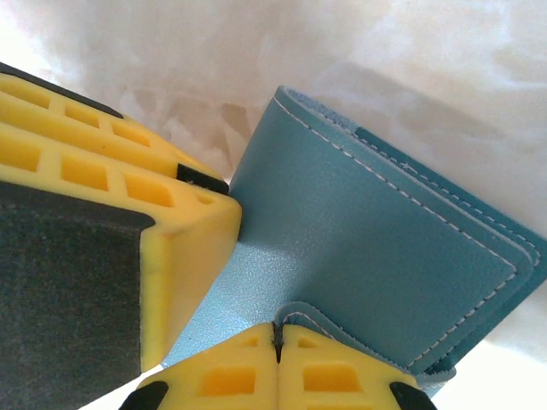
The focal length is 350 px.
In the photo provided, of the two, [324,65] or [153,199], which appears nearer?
[153,199]

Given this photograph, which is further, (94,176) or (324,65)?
(324,65)

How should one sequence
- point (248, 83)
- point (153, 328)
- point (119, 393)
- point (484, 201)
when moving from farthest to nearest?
point (119, 393)
point (248, 83)
point (484, 201)
point (153, 328)

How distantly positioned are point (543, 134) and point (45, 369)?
4.41 inches

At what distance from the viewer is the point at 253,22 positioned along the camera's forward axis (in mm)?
103

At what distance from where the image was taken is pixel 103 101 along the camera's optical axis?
0.134 metres

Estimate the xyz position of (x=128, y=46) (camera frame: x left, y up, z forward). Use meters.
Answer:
(0.051, 0.055, 0.123)

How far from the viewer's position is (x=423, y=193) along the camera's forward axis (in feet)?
0.240

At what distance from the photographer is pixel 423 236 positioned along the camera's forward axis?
7.4 centimetres

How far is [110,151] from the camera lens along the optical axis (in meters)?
0.080

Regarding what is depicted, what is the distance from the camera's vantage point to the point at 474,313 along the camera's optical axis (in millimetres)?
74

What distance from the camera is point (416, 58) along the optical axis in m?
0.087

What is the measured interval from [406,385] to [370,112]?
0.066 metres

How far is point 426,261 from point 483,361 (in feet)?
0.157

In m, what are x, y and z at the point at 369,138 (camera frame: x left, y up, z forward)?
(-0.026, 0.018, 0.095)

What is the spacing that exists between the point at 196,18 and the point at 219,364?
99 millimetres

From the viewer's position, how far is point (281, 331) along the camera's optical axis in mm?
84

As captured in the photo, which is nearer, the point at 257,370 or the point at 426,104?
the point at 257,370

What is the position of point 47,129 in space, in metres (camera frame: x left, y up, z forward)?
(0.047, 0.016, 0.073)

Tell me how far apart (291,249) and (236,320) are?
0.030 metres

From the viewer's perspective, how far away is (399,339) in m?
0.082

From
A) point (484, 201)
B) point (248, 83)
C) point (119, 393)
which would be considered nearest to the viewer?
point (484, 201)
